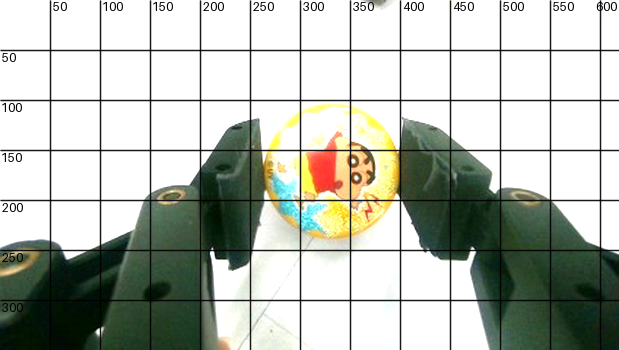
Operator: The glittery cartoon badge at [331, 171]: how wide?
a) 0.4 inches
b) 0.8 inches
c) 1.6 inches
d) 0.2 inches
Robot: c
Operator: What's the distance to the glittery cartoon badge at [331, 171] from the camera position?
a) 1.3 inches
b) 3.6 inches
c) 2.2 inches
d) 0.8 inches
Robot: b
